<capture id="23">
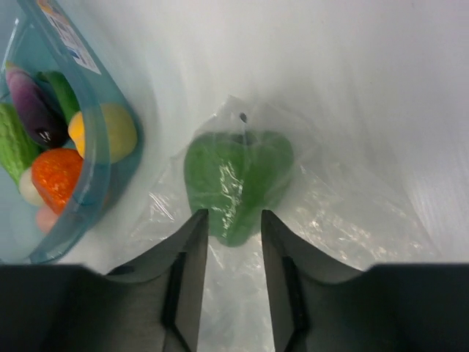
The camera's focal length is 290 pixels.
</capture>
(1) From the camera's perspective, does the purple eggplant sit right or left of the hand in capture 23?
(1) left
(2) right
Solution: 1
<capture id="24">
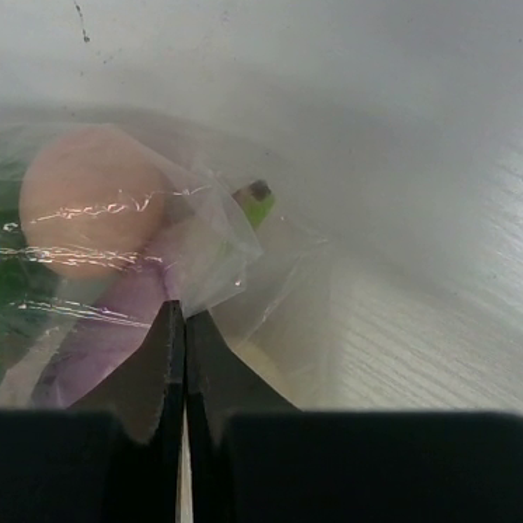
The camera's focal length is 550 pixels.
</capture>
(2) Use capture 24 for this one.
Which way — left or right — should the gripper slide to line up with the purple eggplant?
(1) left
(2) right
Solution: 1
